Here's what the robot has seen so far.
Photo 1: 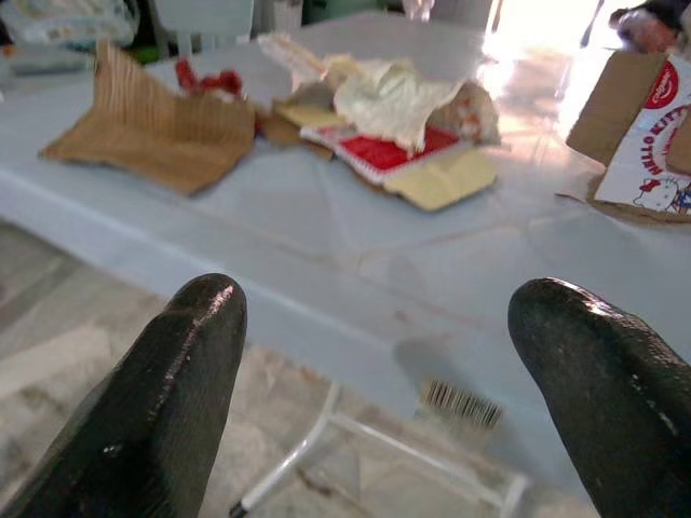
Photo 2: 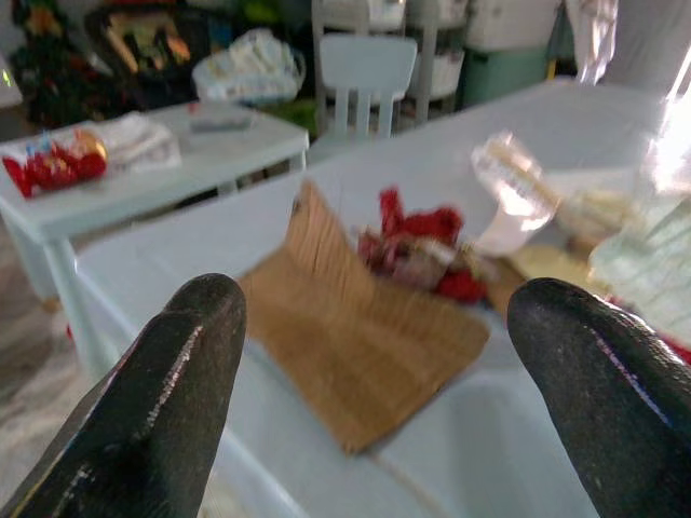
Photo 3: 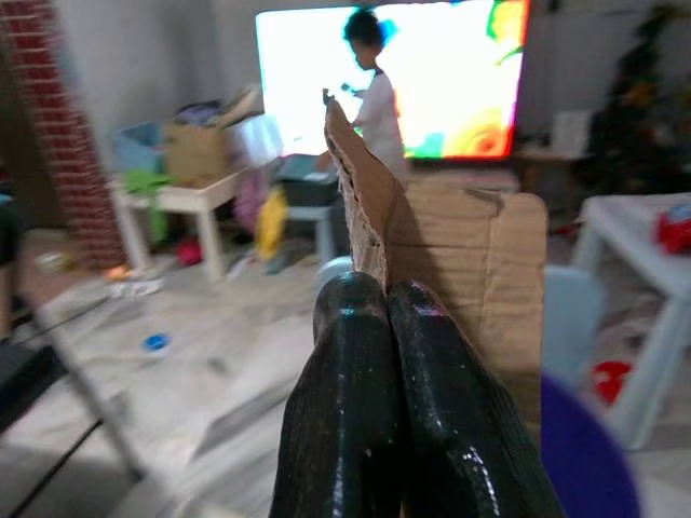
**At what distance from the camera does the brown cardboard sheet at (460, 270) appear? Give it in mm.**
144 millimetres

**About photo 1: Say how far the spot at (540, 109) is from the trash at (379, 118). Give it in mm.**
221 millimetres

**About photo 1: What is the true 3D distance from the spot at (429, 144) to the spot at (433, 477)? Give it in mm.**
775 millimetres

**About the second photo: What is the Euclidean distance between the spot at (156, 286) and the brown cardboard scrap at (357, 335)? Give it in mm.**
111 millimetres

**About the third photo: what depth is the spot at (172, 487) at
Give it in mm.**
975 millimetres

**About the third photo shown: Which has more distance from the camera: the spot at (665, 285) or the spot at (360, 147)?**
the spot at (665, 285)

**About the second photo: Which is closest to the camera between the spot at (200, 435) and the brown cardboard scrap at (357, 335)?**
the spot at (200, 435)

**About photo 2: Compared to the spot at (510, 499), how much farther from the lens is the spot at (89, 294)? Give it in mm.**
82 millimetres

